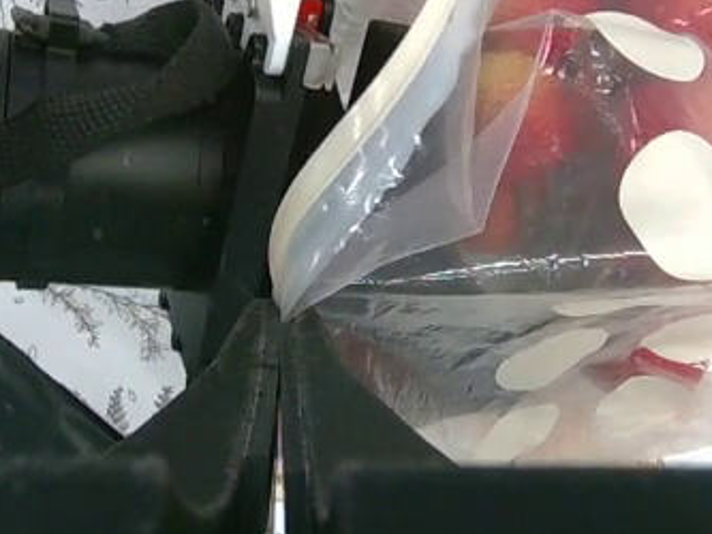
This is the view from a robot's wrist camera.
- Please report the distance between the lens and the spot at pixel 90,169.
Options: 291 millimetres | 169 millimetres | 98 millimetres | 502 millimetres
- 169 millimetres
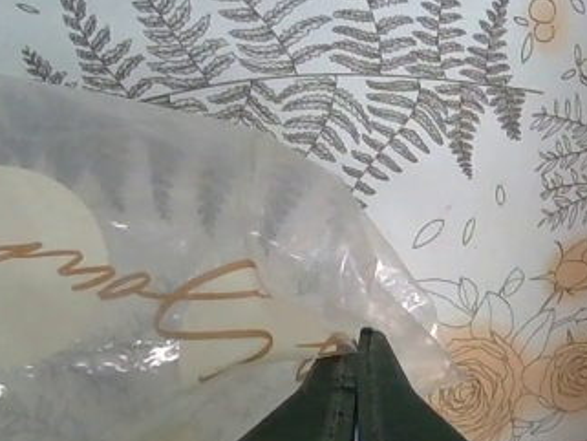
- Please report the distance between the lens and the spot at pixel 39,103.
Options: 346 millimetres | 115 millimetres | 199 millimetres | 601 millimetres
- 199 millimetres
